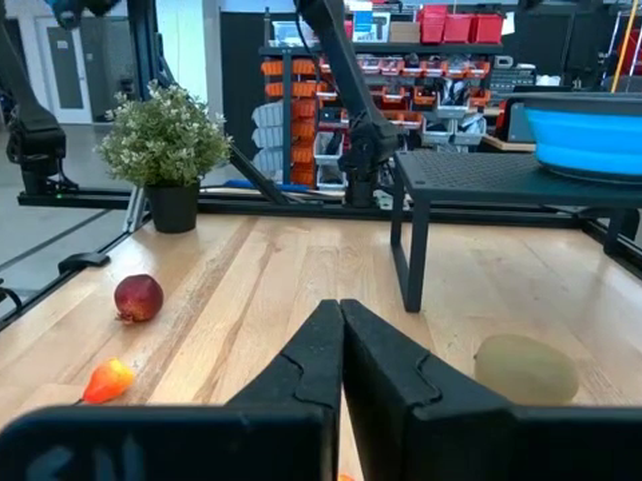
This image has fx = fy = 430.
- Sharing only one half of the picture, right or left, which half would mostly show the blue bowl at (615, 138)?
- right
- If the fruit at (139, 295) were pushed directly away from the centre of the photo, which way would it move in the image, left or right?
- left
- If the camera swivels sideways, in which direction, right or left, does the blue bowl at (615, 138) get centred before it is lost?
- right
